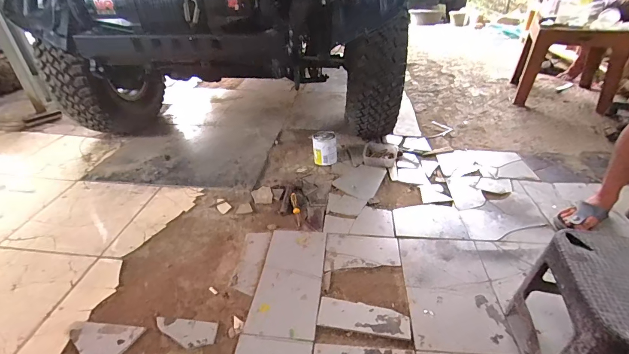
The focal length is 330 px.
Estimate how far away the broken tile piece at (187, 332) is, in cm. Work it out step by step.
Edge pixels: (157, 325), (217, 331)
Physical size: about 16.0 cm
Apparent size = sqrt((217 - 157)^2 + (331 - 325)^2) = 60 px
Depth = focal length * physical size / apparent size = 330 * 16.0 / 60 = 88.0 cm
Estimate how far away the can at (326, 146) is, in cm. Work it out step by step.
Edge pixels: (324, 131), (324, 166)
Physical size: about 16.6 cm
Apparent size = 166 - 131 = 35 px
Depth = focal length * physical size / apparent size = 330 * 16.6 / 35 = 156.5 cm
